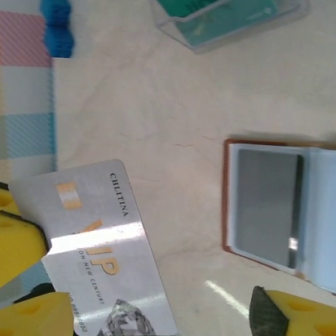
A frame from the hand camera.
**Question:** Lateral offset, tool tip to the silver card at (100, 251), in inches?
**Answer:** left by 1.0

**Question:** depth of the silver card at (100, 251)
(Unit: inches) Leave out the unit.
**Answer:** 5.4

